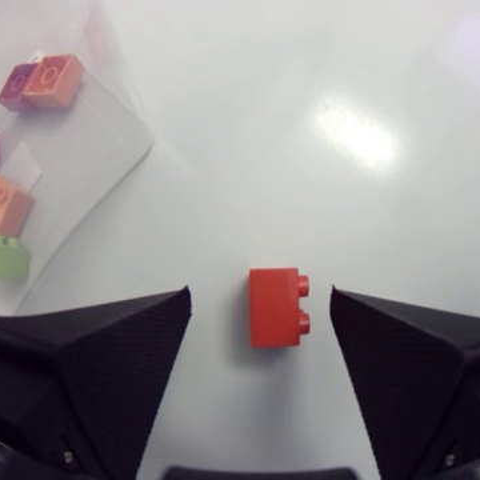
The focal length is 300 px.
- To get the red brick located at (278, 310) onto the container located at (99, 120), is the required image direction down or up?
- Up
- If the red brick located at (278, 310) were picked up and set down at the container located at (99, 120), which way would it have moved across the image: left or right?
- Left
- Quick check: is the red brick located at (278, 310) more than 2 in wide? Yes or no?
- No
